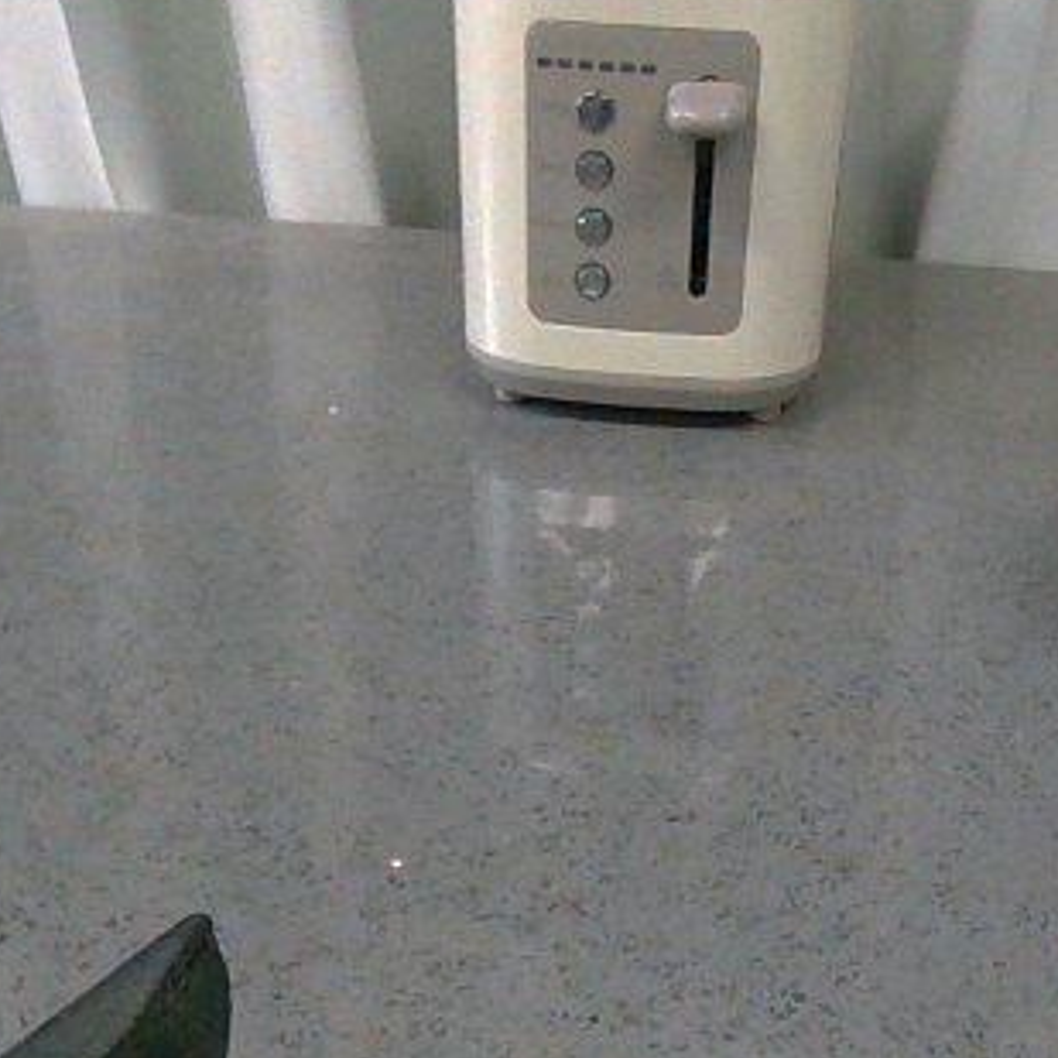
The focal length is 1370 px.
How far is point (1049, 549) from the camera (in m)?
0.493
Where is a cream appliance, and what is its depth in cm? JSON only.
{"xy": [652, 42], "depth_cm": 48.1}
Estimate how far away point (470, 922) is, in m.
0.316
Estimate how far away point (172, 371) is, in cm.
62.5
